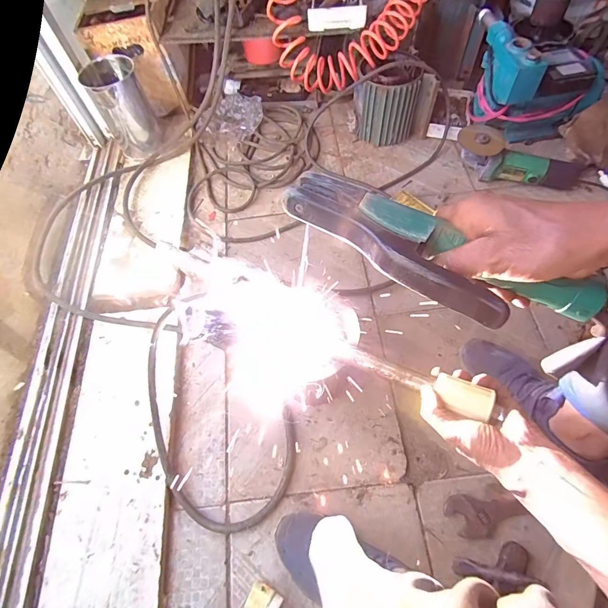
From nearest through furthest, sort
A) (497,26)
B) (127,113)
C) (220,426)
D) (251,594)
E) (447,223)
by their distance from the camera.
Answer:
(447,223), (251,594), (220,426), (497,26), (127,113)

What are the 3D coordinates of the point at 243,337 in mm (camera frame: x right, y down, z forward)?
(-119, 65, 714)

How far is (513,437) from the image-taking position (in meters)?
0.37

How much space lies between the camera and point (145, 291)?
774mm

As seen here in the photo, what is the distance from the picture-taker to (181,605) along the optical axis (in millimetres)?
524

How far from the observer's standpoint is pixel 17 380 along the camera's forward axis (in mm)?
682

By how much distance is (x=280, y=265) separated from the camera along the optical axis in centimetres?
77.9

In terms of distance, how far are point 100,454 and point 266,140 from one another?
2.620 feet

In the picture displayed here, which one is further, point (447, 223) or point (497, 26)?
point (497, 26)

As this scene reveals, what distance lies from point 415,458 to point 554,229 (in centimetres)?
47.4

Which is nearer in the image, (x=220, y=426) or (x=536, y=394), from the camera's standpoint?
(x=536, y=394)

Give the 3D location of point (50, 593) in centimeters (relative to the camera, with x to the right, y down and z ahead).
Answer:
(-36.1, 41.3, 52.2)

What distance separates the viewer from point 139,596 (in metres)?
0.52

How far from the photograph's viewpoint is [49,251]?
83.0 cm

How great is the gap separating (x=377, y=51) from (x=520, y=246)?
0.78 meters

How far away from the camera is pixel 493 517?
1.794 feet

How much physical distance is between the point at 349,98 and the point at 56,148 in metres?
0.80

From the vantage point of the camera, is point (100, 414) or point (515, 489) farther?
point (100, 414)

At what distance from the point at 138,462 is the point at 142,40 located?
0.94 m

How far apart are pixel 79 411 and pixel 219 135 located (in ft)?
2.43

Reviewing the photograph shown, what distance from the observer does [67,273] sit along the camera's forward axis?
780 mm

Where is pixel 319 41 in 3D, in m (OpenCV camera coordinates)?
(0.037, -0.616, 0.857)

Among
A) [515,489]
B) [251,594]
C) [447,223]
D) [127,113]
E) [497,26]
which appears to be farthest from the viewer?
[127,113]
